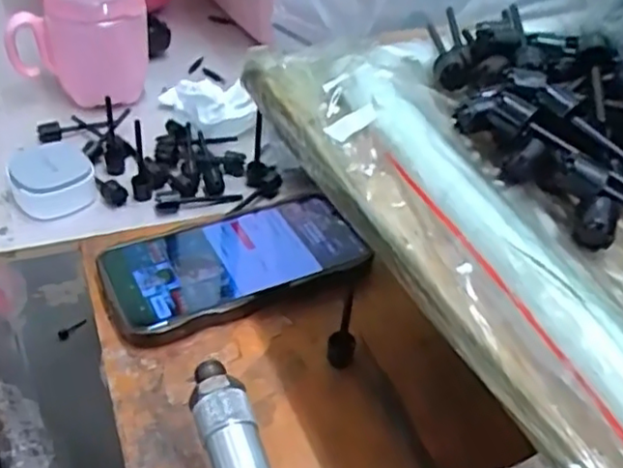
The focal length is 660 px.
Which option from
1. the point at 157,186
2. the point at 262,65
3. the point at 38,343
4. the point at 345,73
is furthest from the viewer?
the point at 38,343

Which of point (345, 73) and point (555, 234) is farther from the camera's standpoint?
point (345, 73)

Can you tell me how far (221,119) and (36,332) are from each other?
89.1 centimetres

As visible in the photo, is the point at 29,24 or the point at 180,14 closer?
the point at 29,24

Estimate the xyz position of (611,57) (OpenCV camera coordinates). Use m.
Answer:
(0.135, -0.079, 0.304)

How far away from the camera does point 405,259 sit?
251 millimetres

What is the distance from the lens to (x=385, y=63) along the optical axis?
0.327 m

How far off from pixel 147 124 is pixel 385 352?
0.310 m

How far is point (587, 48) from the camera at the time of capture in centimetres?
30.2

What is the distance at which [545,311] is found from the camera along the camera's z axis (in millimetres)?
213

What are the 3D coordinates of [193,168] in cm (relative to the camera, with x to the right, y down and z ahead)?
(-8.7, -4.8, 48.1)

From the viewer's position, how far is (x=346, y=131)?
0.991ft

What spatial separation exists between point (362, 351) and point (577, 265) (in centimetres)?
15.7

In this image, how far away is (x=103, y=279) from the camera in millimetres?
396

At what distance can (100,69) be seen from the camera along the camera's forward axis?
0.568 metres

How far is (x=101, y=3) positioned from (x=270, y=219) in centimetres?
21.4

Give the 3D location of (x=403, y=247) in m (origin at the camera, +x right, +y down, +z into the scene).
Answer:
(0.035, 0.005, 0.254)

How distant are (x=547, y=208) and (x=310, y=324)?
16.6 cm

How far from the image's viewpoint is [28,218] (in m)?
0.442

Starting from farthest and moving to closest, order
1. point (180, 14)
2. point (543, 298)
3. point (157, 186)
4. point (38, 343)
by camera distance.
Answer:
point (38, 343) > point (180, 14) > point (157, 186) > point (543, 298)

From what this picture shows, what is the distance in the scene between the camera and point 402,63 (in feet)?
1.085

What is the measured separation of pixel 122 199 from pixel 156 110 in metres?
0.134

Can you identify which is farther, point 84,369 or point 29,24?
point 84,369
